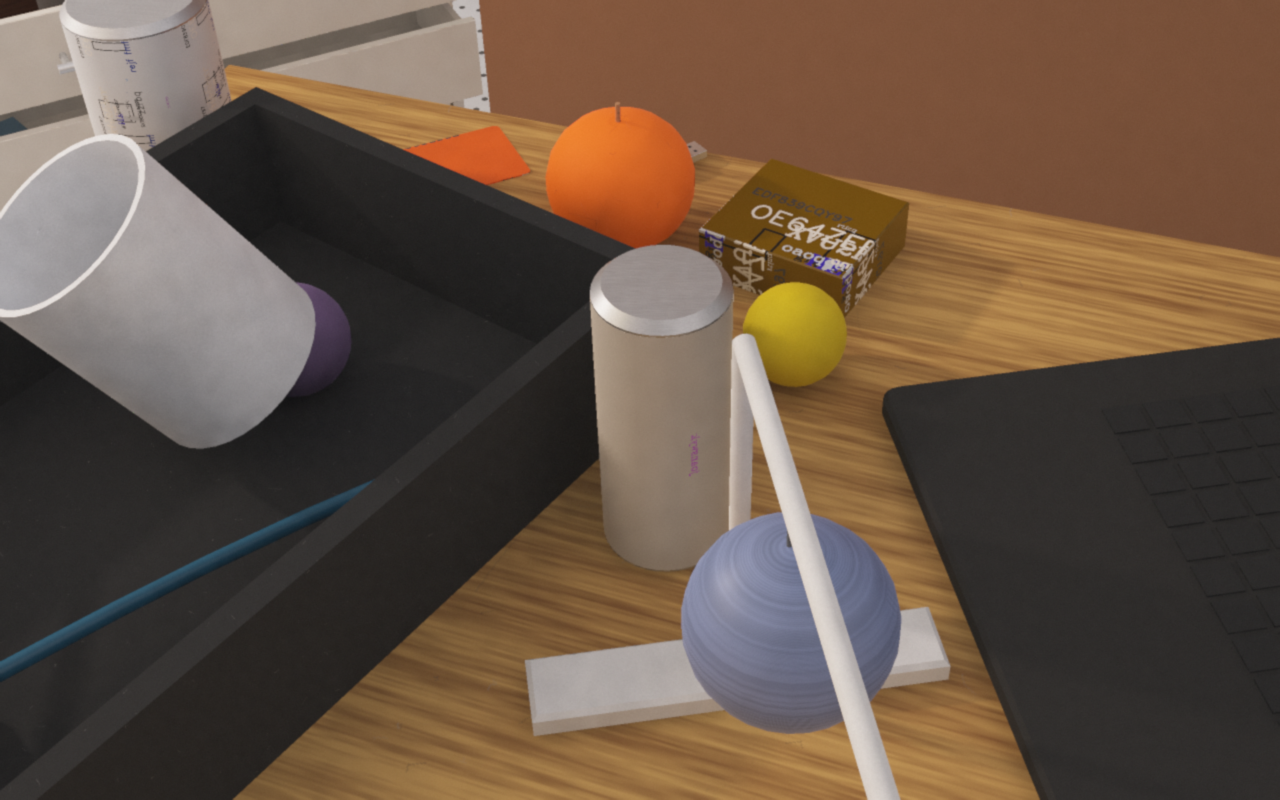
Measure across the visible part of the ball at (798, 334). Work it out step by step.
Actual span ≈ 4.6 cm
Endpoints: (773, 287), (821, 377)
Apparent span = √((821 − 773)² + (377 − 287)²) = 102 px
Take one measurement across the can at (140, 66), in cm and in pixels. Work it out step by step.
Actual span ≈ 7.2 cm
Endpoints: (79, 81), (219, 49)
Apparent span = √((219 − 79)² + (81 − 49)²) = 144 px
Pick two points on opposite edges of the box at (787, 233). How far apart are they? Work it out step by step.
Actual span ≈ 8.9 cm
Endpoints: (718, 211), (888, 265)
Apparent span = √((888 − 718)² + (265 − 211)²) = 178 px
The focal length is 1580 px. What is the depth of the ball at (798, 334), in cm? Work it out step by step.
Distance from the camera = focal length × actual span / apparent span = 1580 × 4.6 / 102 = 71.3 cm
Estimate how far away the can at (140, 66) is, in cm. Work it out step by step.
Distance from the camera = focal length × actual span / apparent span = 1580 × 7.2 / 144 = 79.0 cm
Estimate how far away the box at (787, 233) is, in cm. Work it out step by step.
Distance from the camera = focal length × actual span / apparent span = 1580 × 8.9 / 178 = 79.0 cm
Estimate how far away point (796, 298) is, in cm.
71.2
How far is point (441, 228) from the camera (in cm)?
75.7
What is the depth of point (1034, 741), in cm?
57.5
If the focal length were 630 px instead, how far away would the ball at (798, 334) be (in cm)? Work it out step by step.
Distance from the camera = focal length × actual span / apparent span = 630 × 4.6 / 102 = 28.4 cm
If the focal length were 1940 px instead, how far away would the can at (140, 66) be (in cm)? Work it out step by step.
Distance from the camera = focal length × actual span / apparent span = 1940 × 7.2 / 144 = 97.0 cm
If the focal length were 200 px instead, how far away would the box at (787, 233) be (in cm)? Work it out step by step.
Distance from the camera = focal length × actual span / apparent span = 200 × 8.9 / 178 = 10.0 cm
